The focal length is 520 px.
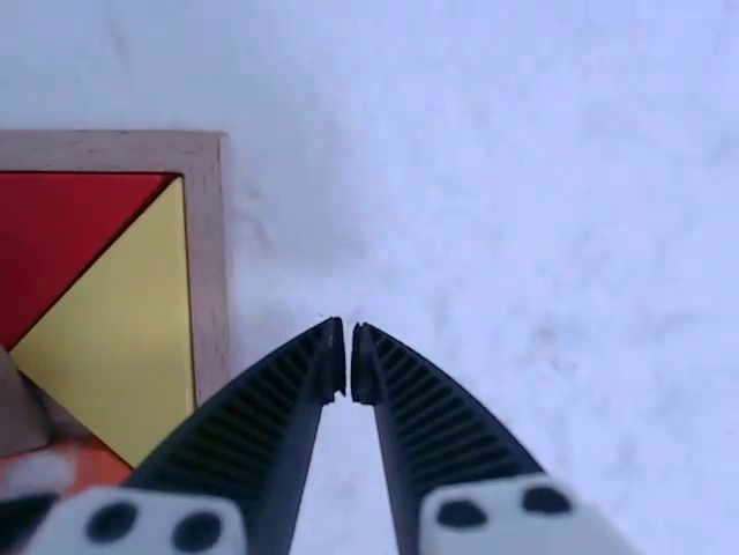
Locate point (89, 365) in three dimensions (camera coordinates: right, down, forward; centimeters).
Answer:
(-7.8, 2.4, 14.1)

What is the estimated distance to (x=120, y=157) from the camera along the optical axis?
134mm

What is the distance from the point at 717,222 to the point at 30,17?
18.6 centimetres

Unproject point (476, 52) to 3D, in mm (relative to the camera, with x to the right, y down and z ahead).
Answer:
(24, -57, 132)

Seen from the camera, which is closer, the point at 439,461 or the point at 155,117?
the point at 439,461

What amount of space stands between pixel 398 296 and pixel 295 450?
0.06 m

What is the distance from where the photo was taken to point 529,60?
13.2 cm

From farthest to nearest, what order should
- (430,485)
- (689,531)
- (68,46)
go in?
(689,531) → (68,46) → (430,485)

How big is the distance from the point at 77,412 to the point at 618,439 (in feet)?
0.50

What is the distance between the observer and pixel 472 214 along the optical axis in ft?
0.46

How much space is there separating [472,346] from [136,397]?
0.308 ft

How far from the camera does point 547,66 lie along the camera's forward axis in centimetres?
13.2

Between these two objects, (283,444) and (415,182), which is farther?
(415,182)

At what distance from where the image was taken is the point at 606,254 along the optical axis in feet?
0.46

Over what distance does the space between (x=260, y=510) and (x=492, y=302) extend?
8.7 centimetres

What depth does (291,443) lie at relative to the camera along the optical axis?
9.7 centimetres

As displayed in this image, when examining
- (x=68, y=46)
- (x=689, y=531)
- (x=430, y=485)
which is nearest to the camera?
(x=430, y=485)

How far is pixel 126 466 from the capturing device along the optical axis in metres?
0.15

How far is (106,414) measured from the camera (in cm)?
14.4

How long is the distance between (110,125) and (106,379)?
2.66 inches

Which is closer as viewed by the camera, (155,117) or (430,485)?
(430,485)

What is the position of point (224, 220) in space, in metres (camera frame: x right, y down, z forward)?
(-0.040, -0.015, 0.135)

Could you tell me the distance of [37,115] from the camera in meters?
0.14
